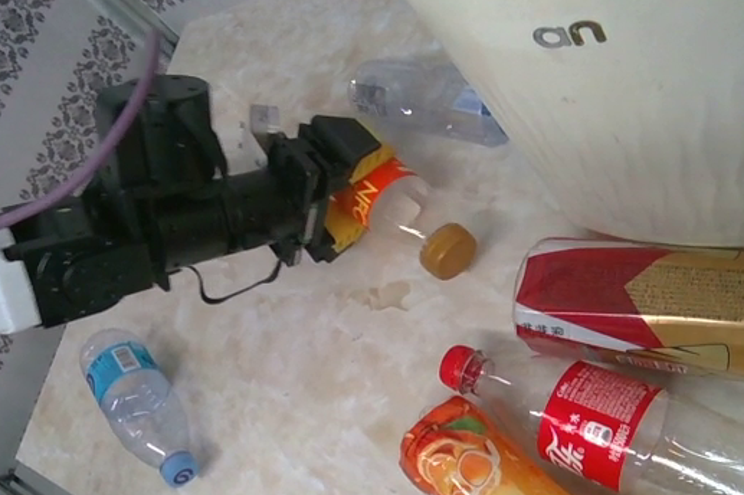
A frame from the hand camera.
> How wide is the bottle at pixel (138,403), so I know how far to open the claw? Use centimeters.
6.6 centimeters
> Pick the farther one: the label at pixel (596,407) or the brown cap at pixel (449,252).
The brown cap
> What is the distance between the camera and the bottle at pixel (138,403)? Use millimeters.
551 millimeters
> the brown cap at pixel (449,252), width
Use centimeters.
4.0 centimeters
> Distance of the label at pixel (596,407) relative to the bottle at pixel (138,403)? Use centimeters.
40.7 centimeters
